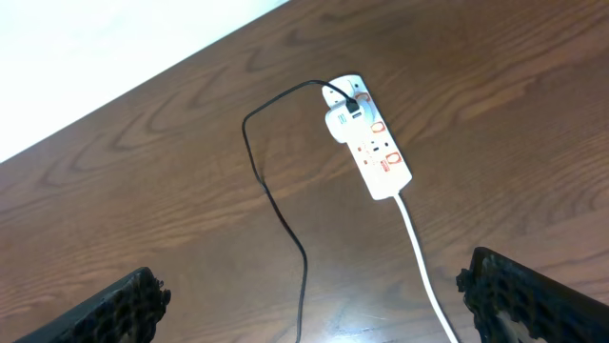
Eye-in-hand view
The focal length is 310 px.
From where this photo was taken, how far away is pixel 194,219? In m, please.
~0.560 metres
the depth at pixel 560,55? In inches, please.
~17.7 inches
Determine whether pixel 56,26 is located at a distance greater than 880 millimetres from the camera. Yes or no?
No
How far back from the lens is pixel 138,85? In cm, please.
~65.3 centimetres
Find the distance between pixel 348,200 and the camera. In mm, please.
~493 millimetres
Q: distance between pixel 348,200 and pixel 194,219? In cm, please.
~28.1 centimetres
